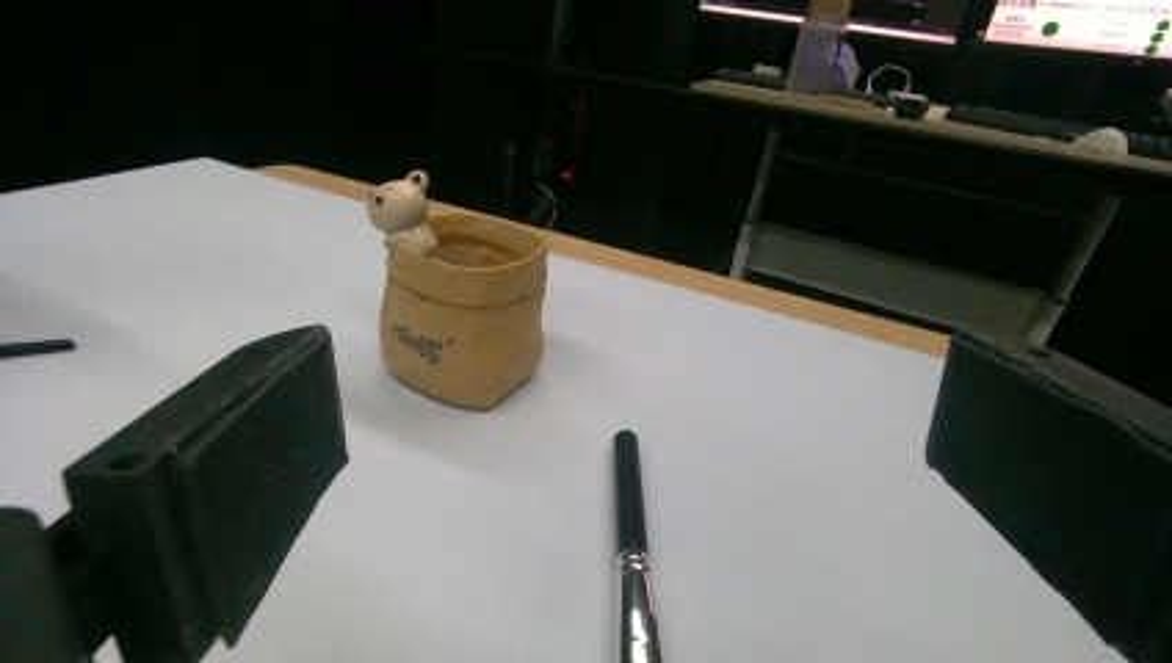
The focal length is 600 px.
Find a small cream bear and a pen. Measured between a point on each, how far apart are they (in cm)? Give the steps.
Small cream bear: pixel (396, 200), depth: about 26.7 cm
Pen: pixel (637, 606), depth: about 19.5 cm
Offset in the image plane: about 17.9 cm
Depth offset = 26.7 - 19.5 = 7.2 cm
Straight-line distance = sqrt(offset in the image plane^2 + depth offset^2) = sqrt(17.9^2 + 7.2^2) = 19.3 cm
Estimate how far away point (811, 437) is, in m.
0.303
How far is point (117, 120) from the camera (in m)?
1.170
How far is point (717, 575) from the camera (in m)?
0.223
